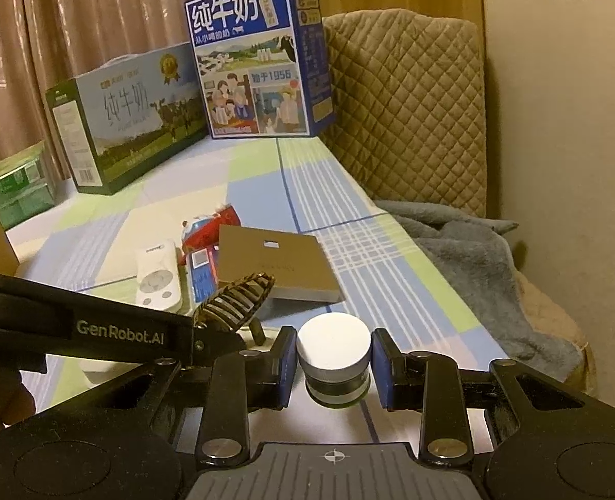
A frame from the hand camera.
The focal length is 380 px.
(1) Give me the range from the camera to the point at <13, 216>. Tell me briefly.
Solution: It's about 0.544 m away.
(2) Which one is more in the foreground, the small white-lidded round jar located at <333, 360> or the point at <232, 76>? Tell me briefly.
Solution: The nearer one is the small white-lidded round jar located at <333, 360>.
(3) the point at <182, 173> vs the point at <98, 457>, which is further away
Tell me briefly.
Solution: The point at <182, 173> lies farther out.
